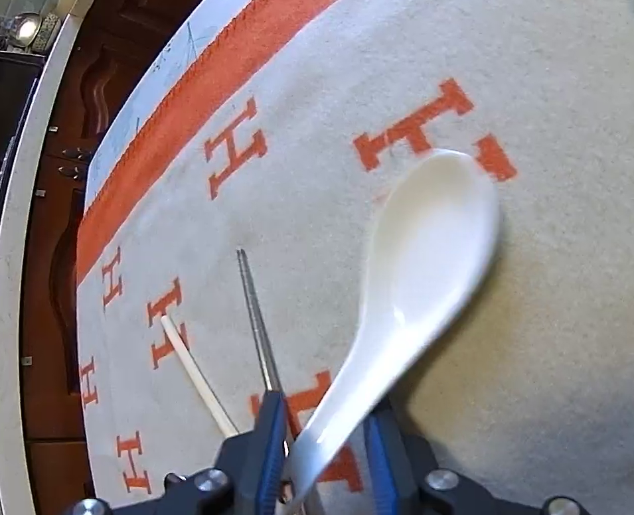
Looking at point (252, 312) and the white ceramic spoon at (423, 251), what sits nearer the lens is the white ceramic spoon at (423, 251).
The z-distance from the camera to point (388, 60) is 14.6cm.
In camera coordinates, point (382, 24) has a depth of 15.2cm.
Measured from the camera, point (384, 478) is 8.1cm away.
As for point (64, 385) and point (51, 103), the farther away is point (51, 103).
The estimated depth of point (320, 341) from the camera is 14.4cm.
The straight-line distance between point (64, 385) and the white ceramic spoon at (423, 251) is 46.0cm.
